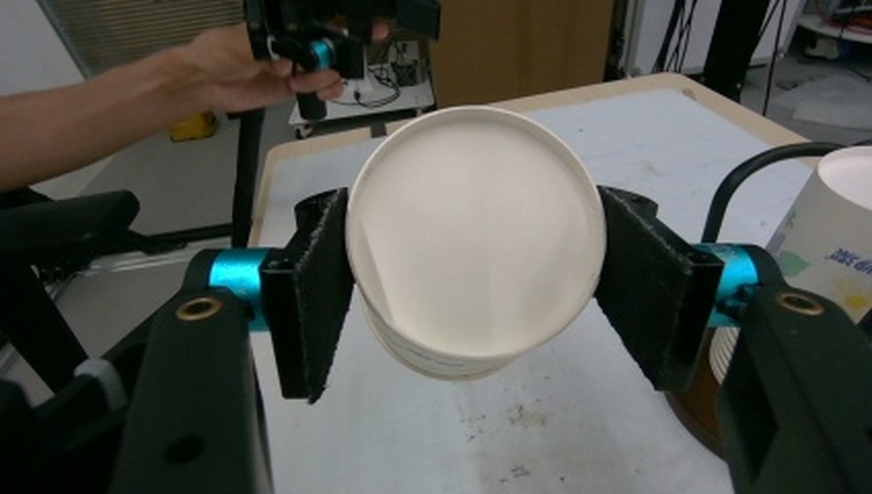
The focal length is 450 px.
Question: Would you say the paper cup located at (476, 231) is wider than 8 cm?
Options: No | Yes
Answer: No

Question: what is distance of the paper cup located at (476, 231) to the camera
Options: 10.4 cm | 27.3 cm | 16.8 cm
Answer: 10.4 cm

